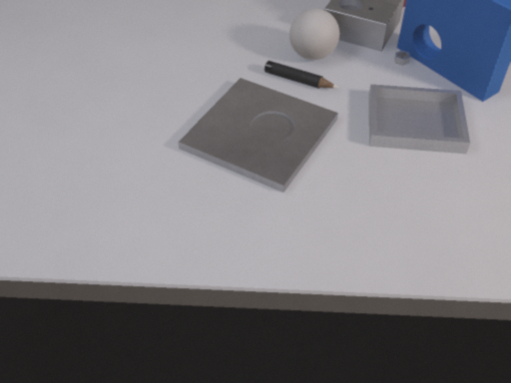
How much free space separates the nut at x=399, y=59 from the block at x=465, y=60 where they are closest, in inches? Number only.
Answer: 0.2
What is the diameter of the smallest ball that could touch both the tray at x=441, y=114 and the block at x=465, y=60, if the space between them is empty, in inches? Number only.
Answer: 0.8
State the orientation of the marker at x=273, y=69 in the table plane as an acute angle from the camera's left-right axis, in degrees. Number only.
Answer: 26
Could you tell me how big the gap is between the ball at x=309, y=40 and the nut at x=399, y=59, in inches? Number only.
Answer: 2.7
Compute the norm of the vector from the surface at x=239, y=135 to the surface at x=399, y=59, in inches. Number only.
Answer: 8.8
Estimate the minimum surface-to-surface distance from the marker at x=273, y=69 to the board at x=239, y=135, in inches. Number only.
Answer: 1.1
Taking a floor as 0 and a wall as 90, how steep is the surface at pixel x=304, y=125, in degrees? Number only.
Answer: 0
